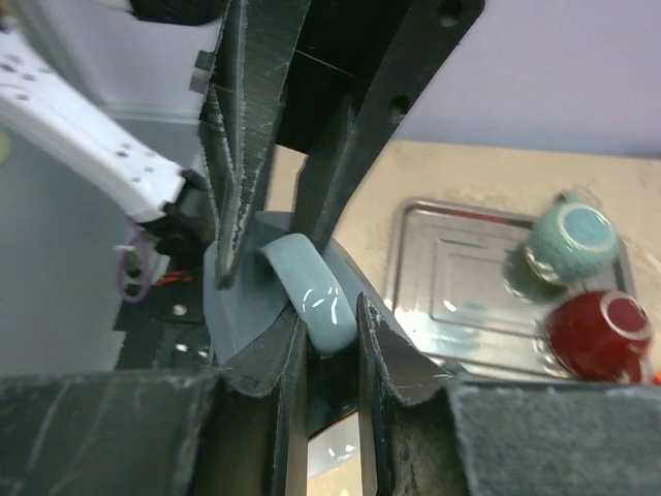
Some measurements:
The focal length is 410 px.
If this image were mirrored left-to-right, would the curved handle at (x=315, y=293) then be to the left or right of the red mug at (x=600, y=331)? Right
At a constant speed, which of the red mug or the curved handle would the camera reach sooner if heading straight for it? The curved handle
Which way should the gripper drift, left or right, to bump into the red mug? Right
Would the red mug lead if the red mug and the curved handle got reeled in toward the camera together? No
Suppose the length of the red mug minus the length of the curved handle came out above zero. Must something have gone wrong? No
